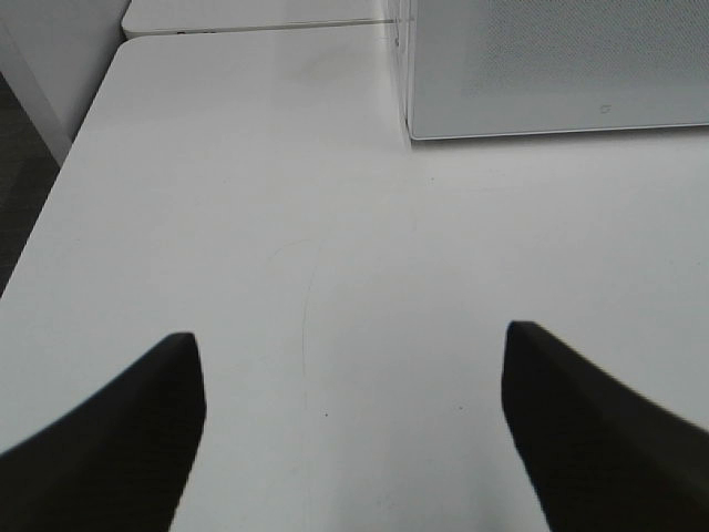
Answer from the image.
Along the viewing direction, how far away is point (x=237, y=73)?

Approximately 644 mm

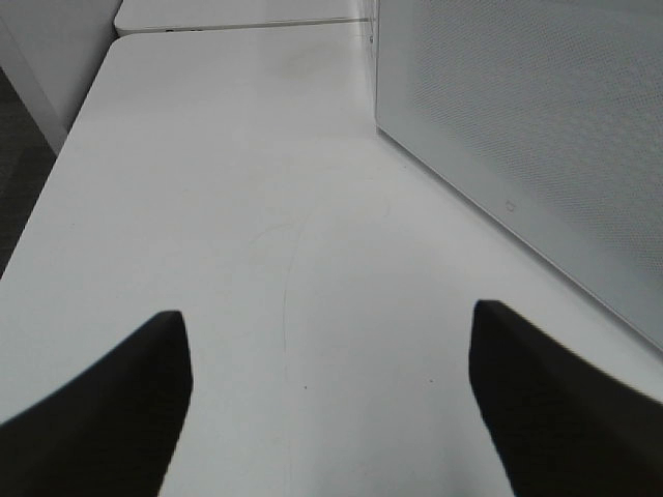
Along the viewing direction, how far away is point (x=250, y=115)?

Approximately 579 mm

